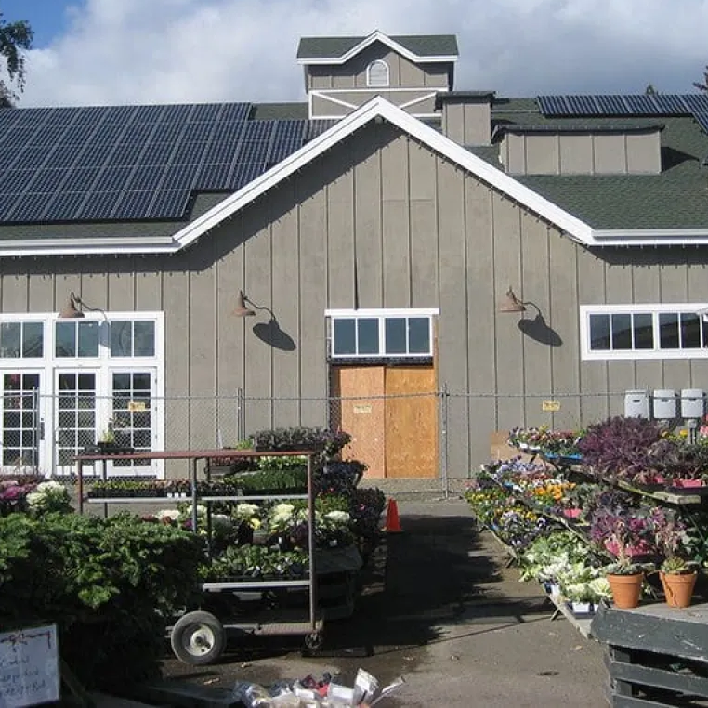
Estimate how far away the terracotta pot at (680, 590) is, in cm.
816.4
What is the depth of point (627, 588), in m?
8.39
